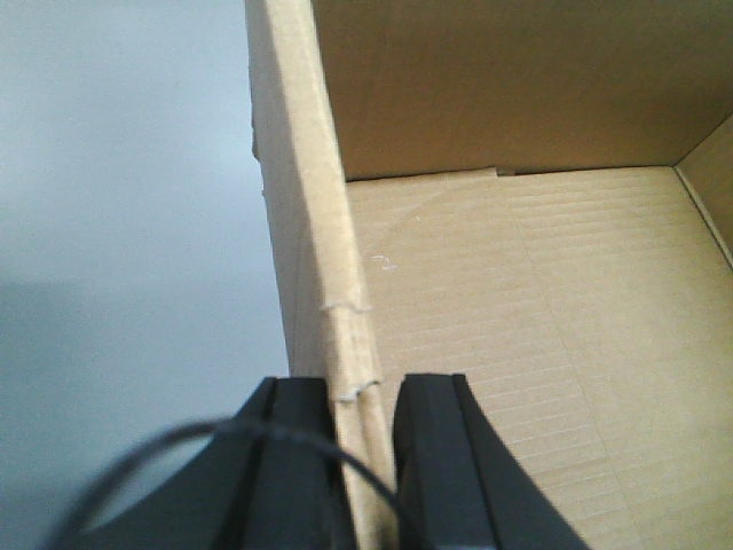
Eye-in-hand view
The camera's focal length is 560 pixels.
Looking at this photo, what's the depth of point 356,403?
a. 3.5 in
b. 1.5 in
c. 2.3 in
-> a. 3.5 in
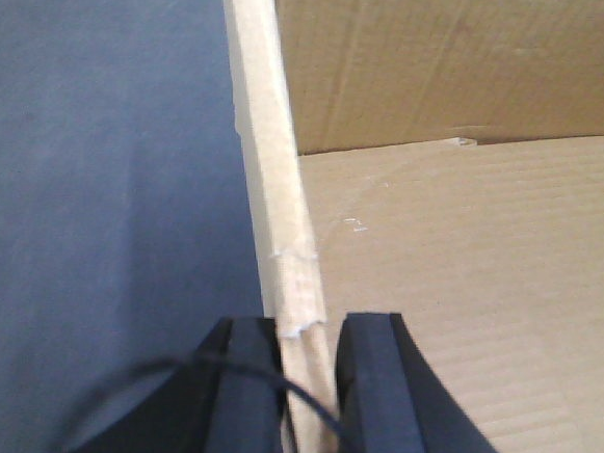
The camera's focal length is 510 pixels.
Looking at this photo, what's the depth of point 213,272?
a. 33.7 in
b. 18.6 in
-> b. 18.6 in
